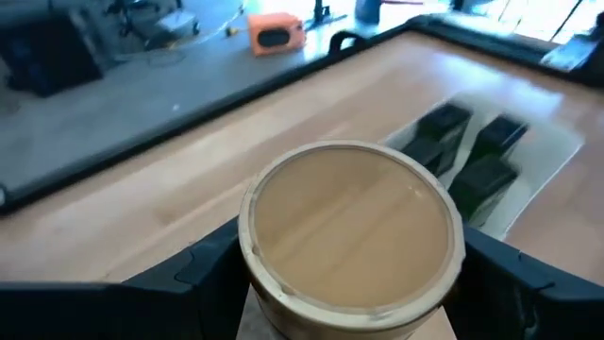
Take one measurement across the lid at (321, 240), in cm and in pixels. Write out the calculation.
Actual size ≈ 5.8 cm
Opposite edges: (239, 240), (463, 240)
Size in the image = 463 − 239 = 224 px
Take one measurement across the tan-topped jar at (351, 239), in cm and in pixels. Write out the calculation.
Actual size ≈ 5.8 cm
Opposite edges: (239, 239), (463, 239)
Size in the image = 463 − 239 = 224 px
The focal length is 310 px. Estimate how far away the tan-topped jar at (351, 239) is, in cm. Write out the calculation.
Distance from the camera = focal length × actual size ÷ size in the image = 310 × 5.8 ÷ 224 = 8.0 cm
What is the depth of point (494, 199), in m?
0.279
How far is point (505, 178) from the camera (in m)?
0.269
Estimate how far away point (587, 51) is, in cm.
55.4
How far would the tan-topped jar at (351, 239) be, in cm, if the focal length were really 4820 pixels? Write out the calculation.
Distance from the camera = focal length × actual size ÷ size in the image = 4820 × 5.8 ÷ 224 = 124.8 cm
